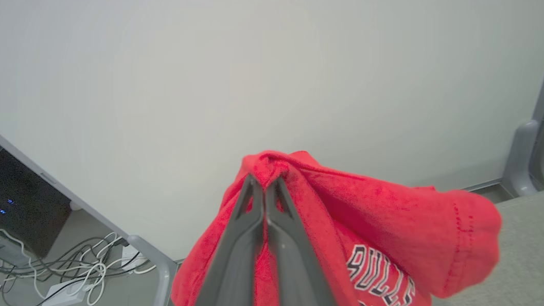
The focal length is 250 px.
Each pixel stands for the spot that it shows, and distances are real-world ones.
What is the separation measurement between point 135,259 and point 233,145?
75.8cm

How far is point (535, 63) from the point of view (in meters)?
0.377

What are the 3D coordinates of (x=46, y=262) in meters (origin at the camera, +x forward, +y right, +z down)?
(1.108, -1.015, 0.495)

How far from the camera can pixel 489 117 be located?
17.38 inches

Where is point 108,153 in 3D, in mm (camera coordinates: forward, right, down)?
(484, -316, 1)

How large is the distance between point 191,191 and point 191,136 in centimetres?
15.2

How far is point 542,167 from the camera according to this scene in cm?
49.8

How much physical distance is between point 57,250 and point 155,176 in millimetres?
1059

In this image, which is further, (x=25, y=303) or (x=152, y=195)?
(x=25, y=303)

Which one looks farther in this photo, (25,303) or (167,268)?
(25,303)

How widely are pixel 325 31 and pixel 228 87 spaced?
16.6cm

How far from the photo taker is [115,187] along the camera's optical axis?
0.547 meters

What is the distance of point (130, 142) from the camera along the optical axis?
468 mm

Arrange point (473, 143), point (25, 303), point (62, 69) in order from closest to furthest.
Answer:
point (62, 69) < point (473, 143) < point (25, 303)

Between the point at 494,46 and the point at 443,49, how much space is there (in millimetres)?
79

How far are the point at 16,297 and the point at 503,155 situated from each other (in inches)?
69.27

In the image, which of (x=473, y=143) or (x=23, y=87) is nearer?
(x=23, y=87)

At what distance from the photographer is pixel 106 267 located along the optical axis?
967mm

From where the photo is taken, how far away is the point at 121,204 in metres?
0.586

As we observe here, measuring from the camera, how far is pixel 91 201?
57.6cm

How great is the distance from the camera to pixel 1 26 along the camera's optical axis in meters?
0.328

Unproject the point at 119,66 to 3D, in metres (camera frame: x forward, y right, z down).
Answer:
(0.374, -0.231, -0.130)

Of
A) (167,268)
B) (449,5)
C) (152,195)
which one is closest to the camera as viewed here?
(449,5)
